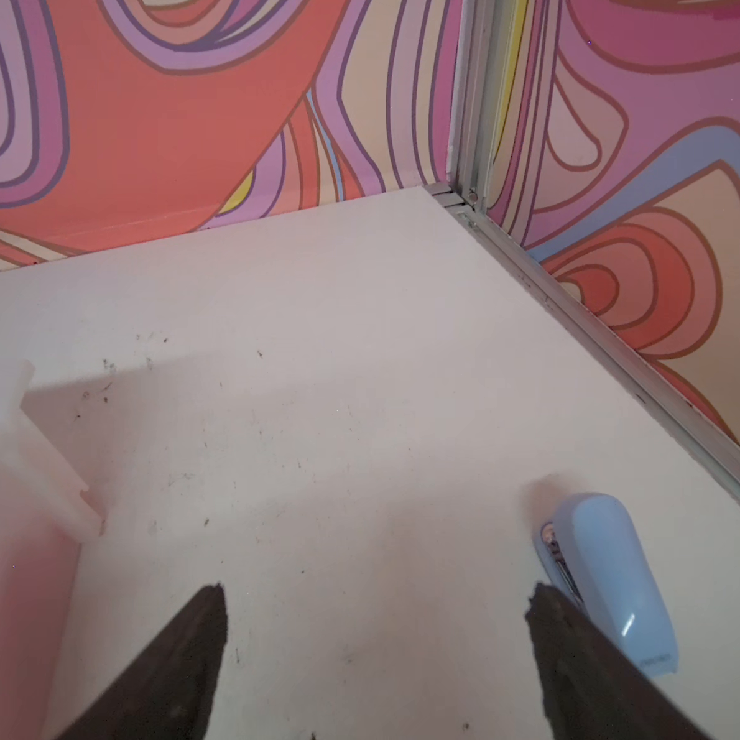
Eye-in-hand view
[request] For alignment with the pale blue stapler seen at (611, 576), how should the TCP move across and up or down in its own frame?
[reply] You'd move 0.09 metres right and 0.04 metres down.
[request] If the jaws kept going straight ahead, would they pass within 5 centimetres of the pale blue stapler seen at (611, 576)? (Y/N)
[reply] N
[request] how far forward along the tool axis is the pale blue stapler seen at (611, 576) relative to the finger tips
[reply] Still 0.04 metres.
